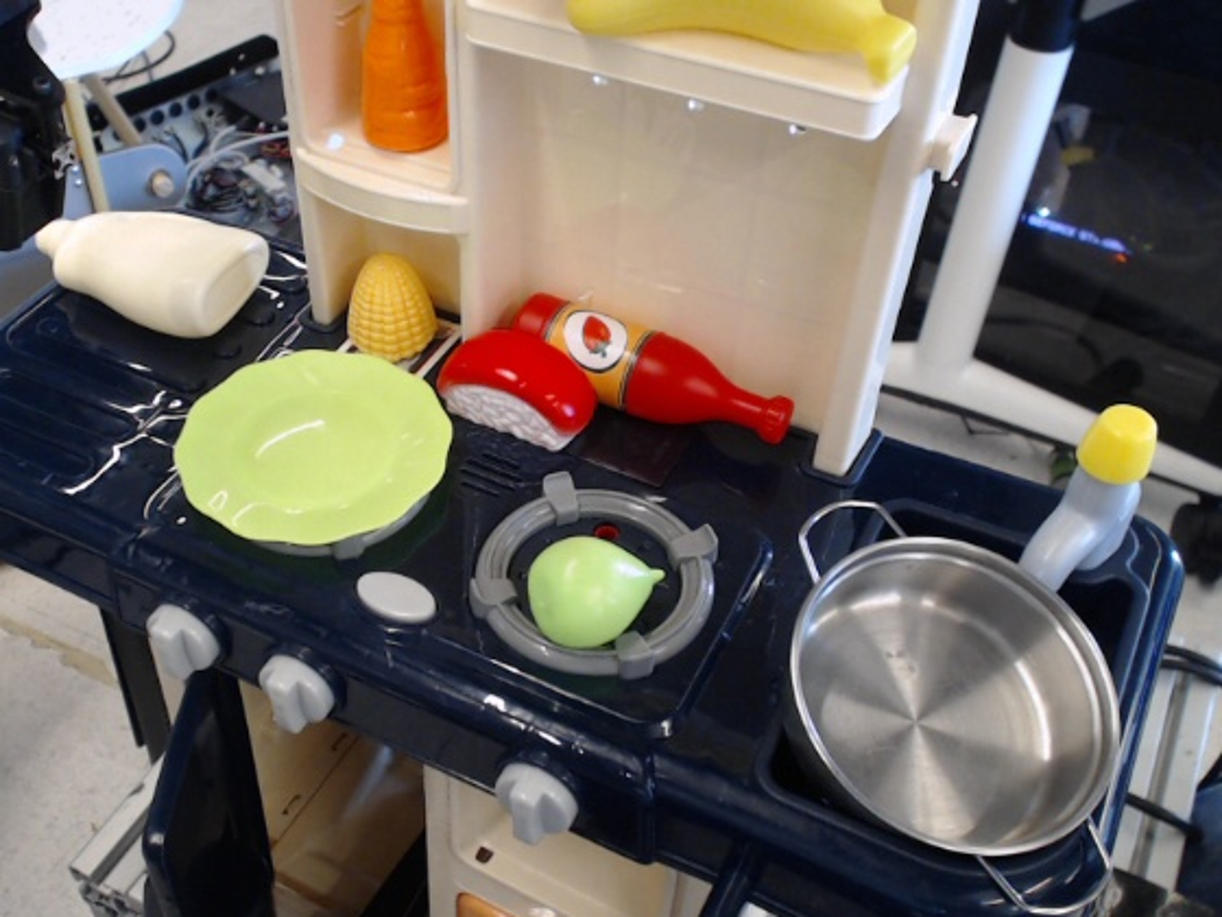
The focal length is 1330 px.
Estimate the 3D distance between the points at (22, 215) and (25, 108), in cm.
4.4
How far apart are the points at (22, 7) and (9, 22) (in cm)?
0.7
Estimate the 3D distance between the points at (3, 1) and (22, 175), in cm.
5.2
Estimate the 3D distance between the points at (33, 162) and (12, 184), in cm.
1.0
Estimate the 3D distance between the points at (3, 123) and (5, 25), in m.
0.03
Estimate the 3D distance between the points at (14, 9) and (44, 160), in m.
0.05
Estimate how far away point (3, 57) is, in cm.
40.4
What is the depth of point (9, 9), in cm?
41.4
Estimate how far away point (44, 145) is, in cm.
41.0
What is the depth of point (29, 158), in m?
0.41
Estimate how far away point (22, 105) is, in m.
0.41
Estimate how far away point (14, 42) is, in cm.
41.0
